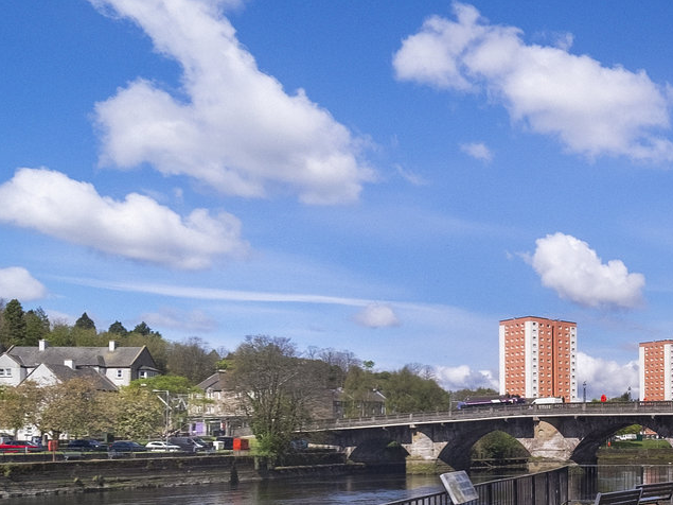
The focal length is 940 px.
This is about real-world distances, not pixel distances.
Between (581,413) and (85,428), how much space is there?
1513 inches

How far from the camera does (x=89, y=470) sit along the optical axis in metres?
58.7

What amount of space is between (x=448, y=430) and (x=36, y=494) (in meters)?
35.3

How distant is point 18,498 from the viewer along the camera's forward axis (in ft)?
160

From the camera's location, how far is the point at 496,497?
12222 millimetres

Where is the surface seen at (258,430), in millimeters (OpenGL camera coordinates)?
(-5433, -12952, -70059)

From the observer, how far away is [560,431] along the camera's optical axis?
7021 centimetres

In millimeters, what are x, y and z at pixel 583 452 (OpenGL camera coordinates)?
(19232, -15589, -71023)

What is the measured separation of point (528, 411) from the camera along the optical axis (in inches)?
2851

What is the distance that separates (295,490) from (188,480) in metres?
8.56

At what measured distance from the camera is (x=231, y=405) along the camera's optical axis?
78627mm

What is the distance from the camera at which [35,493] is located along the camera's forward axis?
50824mm

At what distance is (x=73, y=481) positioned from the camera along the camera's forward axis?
181ft

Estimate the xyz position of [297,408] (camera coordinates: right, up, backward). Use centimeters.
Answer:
(-268, -1165, -7117)

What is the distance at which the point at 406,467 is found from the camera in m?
77.5
